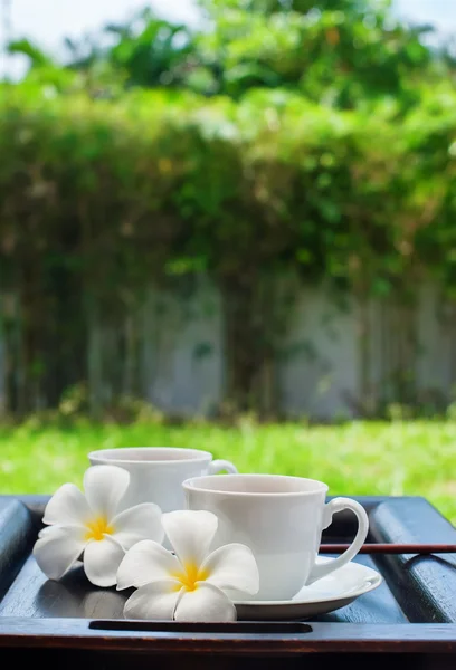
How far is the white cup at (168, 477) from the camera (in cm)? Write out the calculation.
Endpoints: (90, 464), (233, 465)
True span ≈ 9.4 cm
Apparent span = √((233 − 90)² + (465 − 464)²) = 143 px
Focal length ≈ 1620 px
Depth = focal length × true span / apparent span = 1620 × 9.4 / 143 = 106.5 cm
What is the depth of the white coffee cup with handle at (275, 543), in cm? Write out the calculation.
Endpoints: (186, 508), (363, 508)
True span ≈ 10.4 cm
Apparent span = 363 − 186 = 177 px
Depth = focal length × true span / apparent span = 1620 × 10.4 / 177 = 95.2 cm
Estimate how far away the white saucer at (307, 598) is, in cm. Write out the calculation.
Endpoints: (242, 620), (377, 571)
True span ≈ 8.4 cm
Apparent span = √((377 − 242)² + (620 − 571)²) = 144 px
Depth = focal length × true span / apparent span = 1620 × 8.4 / 144 = 94.5 cm
